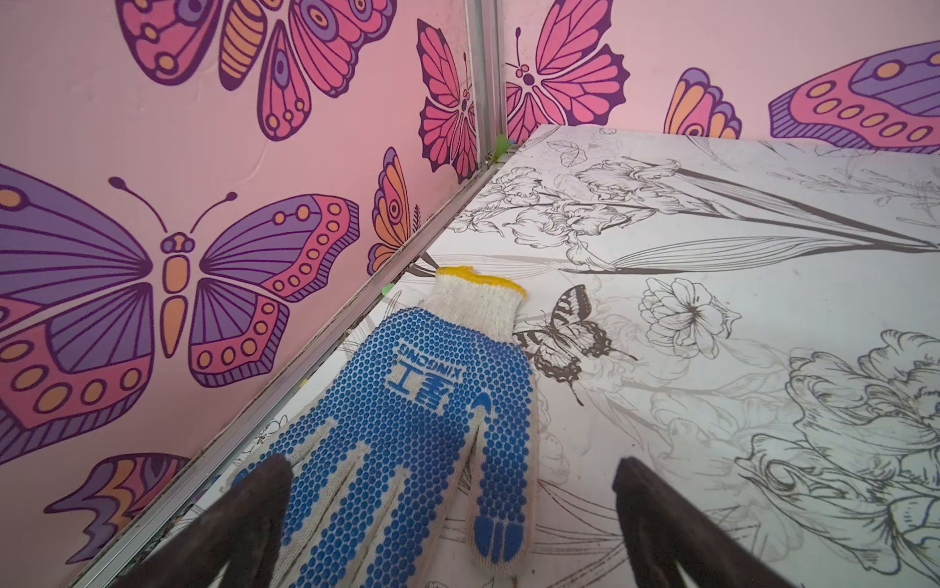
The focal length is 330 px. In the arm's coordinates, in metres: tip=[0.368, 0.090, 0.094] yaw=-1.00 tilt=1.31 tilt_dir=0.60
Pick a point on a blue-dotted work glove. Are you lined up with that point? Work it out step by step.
Blue-dotted work glove: at (407, 407)
Spot straight below the gripper: (479, 548)
Error right in the image: about -0.039 m
Error up in the image: about 0.064 m
Image right, in the arm's axes = (cos(yaw), sin(yaw)) = (cos(-1.00), sin(-1.00)) = (0.540, -0.841)
Image up, in the arm's axes = (-sin(yaw), cos(yaw)) = (0.841, 0.540)
Move = error right * image right + error up * image up = -0.039 * (0.540, -0.841) + 0.064 * (0.841, 0.540) = (0.033, 0.067) m
Target = tip + move = (0.368, 0.090) + (0.033, 0.067) = (0.401, 0.157) m
Length of the move = sqrt(0.033^2 + 0.067^2) = 0.075 m
Lined up (within 0.02 m)? 0.075 >= 0.02, so no
